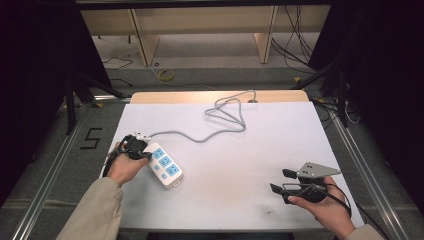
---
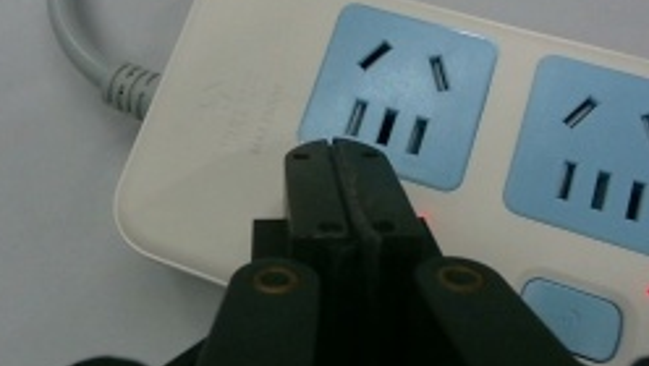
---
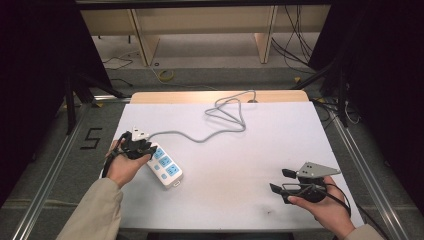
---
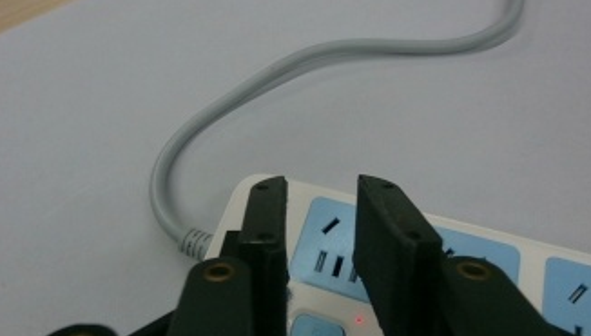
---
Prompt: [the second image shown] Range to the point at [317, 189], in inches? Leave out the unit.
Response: 3.4

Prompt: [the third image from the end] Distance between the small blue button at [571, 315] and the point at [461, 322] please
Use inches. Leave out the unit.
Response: 2.1

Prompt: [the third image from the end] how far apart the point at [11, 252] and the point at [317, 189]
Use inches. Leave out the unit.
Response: 4.0

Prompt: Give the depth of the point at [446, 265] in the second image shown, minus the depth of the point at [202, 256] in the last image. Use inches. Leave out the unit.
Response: -3.4

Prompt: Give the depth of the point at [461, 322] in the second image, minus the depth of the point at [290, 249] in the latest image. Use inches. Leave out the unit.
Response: -3.2

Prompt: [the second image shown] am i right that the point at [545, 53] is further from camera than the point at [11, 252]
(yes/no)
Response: No.

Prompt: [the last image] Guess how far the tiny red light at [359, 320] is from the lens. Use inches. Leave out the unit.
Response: 5.2

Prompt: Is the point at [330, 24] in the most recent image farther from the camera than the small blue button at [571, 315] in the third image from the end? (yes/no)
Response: Yes.

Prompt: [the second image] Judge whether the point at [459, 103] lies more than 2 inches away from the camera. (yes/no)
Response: Yes.

